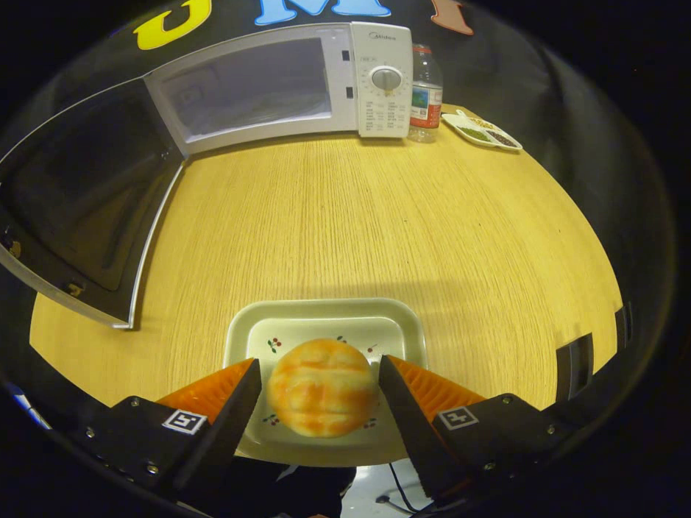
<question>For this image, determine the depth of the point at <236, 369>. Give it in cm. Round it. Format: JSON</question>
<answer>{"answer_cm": 12}</answer>
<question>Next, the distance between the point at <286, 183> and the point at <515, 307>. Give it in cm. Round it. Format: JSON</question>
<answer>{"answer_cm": 32}</answer>
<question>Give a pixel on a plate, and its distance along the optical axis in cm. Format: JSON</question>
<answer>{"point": [324, 321], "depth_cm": 20}</answer>
